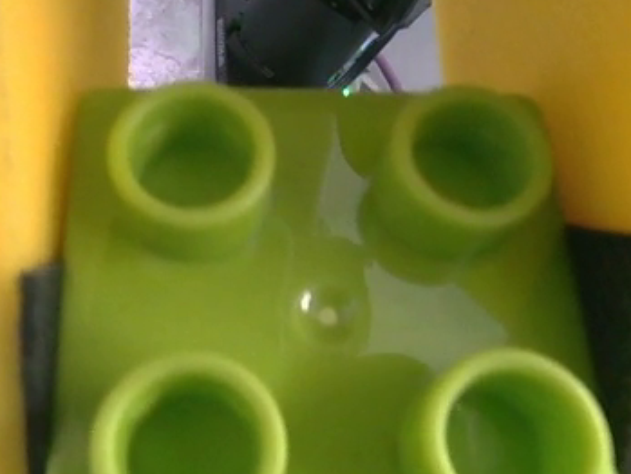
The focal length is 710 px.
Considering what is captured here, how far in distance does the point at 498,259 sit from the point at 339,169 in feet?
0.036

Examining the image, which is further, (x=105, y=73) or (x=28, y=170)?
(x=105, y=73)

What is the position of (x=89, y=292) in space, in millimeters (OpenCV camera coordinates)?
(-13, 3, 40)

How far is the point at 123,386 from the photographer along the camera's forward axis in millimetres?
35

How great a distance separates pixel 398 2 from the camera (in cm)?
33.7

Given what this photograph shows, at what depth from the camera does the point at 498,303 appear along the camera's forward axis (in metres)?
0.042

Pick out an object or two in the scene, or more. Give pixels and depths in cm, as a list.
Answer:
- lime-green lego brick (324, 407): 3.9 cm

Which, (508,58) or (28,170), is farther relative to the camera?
(508,58)

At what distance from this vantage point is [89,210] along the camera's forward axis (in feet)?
0.136

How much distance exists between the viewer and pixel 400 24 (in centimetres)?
35.5

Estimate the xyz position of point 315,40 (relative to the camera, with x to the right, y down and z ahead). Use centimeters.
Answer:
(-0.1, -10.2, 37.3)

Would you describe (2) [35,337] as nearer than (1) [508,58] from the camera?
Yes

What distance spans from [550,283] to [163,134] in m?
0.025

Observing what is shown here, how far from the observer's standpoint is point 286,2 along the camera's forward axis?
0.368 metres

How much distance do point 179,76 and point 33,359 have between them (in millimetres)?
345

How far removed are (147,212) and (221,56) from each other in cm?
36.7

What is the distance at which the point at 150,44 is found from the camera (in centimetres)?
36.5

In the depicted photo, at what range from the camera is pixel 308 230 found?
4.2 centimetres
